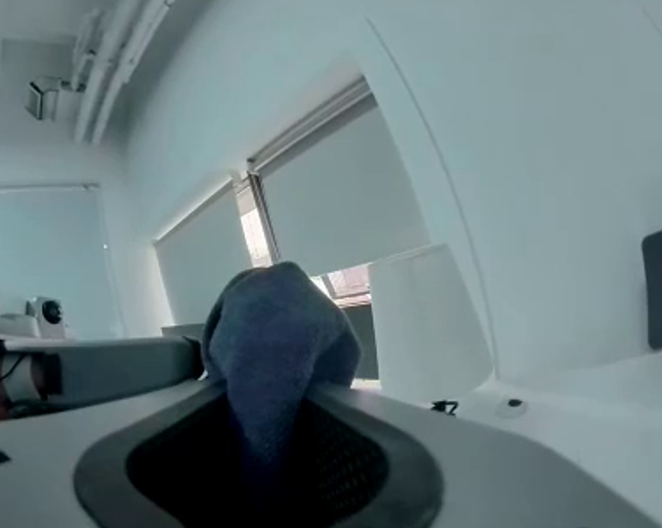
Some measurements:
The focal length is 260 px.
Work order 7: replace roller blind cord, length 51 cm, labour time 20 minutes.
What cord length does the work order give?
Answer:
The work order gives a cord length of 51 cm.
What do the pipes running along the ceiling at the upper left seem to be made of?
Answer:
They seem to be made of metal or plastic, painted a pale colour.
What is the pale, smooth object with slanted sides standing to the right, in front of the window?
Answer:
It looks like a white lampshade.
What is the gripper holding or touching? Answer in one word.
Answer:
Cloth
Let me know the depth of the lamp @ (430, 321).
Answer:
about 33 cm
